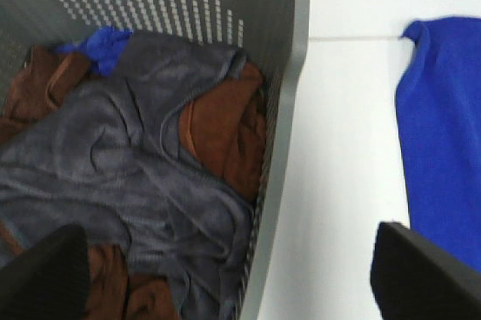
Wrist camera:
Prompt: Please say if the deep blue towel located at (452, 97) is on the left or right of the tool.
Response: right

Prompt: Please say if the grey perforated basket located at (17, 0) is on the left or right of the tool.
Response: left

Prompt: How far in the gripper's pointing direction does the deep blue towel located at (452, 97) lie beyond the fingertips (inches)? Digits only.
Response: 13.3

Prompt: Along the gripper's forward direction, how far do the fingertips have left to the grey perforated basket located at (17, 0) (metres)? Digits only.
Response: 0.287

